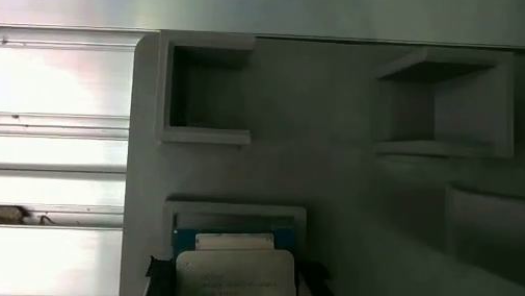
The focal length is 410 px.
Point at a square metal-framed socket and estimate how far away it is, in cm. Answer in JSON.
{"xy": [201, 66], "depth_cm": 17.7}
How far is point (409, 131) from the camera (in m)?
0.18
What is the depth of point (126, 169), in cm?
18.2
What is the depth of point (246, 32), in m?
0.19
